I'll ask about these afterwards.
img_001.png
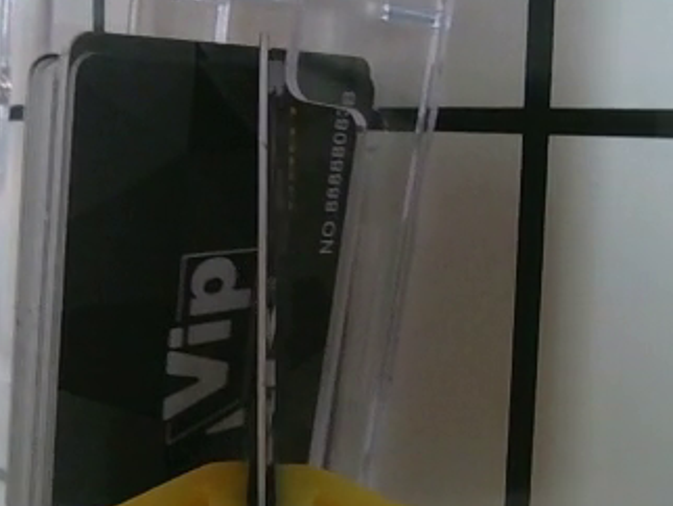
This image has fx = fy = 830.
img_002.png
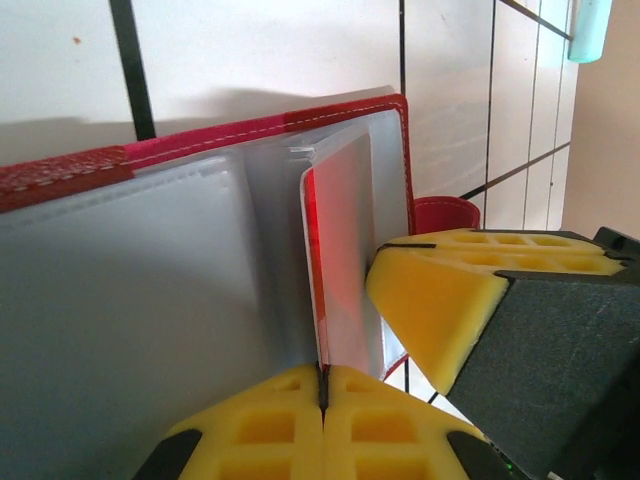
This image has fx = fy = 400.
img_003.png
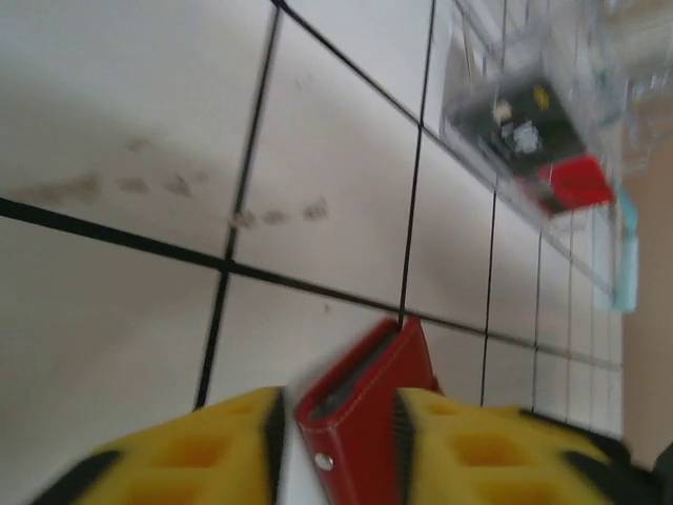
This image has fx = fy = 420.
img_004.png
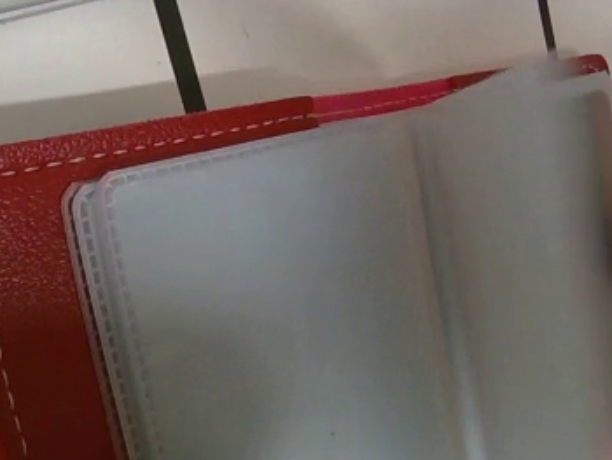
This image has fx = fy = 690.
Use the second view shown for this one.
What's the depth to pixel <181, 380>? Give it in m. 0.078 m
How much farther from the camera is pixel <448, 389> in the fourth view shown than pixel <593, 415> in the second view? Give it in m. 0.033 m
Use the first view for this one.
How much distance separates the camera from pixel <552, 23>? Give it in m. 0.121 m
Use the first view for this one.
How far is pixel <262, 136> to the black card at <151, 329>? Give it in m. 0.031 m
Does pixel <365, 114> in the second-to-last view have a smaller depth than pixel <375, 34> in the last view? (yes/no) No
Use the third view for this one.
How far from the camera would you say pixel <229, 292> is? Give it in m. 0.133 m
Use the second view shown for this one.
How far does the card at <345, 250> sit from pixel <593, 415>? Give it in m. 0.072 m
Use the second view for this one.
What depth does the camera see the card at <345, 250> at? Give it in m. 0.105 m
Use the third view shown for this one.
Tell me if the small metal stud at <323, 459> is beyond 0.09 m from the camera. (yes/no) Yes
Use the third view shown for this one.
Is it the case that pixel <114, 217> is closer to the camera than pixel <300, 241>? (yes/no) Yes
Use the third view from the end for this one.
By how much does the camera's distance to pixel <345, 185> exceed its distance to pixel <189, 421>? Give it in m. 0.034 m
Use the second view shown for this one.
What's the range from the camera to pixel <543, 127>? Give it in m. 0.329 m
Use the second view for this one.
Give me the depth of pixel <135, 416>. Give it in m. 0.072 m
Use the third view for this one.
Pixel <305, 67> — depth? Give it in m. 0.162 m
